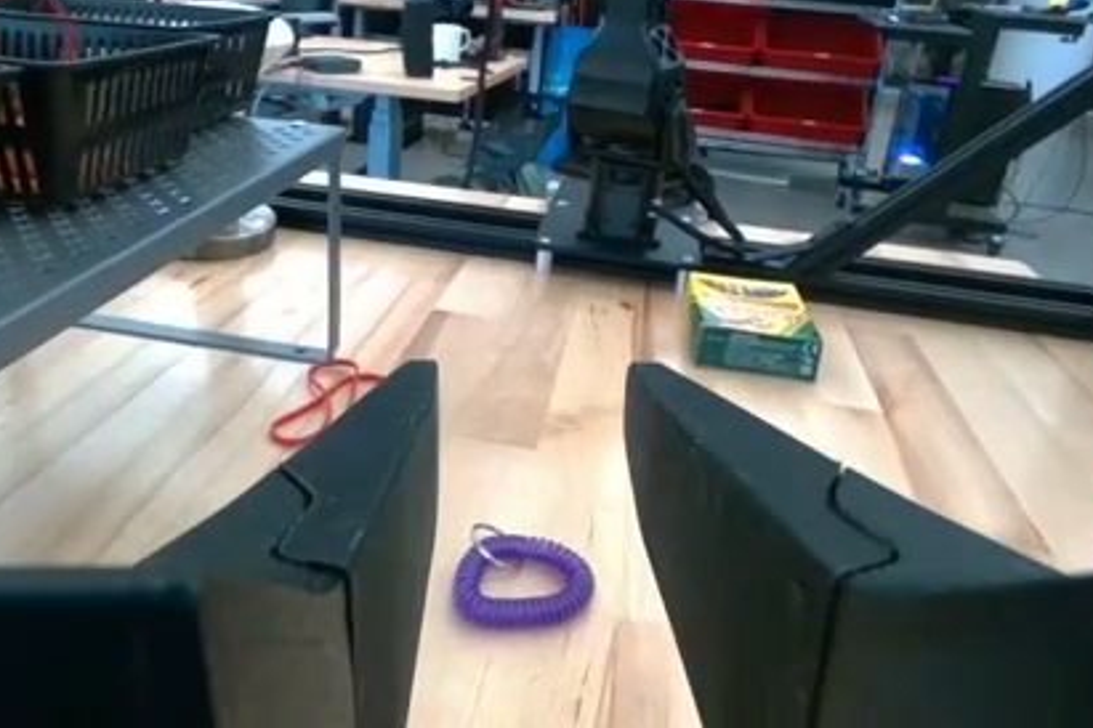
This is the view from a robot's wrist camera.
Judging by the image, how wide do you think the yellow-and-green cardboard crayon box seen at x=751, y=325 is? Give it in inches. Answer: 3.0
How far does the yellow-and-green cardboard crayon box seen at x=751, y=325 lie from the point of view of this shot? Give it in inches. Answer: 20.5
